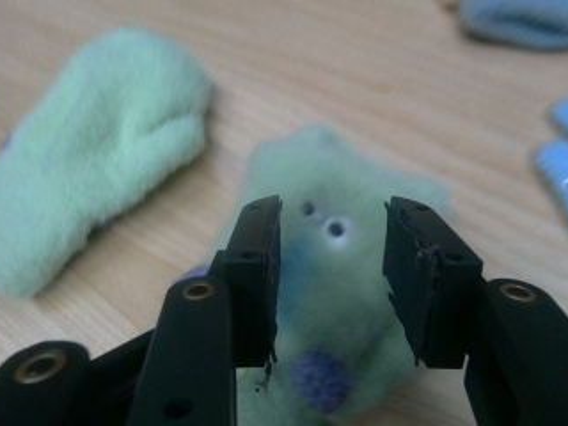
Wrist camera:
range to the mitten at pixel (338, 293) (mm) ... 93
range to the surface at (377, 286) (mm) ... 94
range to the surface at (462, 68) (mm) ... 178
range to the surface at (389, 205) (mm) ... 94
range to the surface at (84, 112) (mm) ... 148
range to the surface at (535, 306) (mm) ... 63
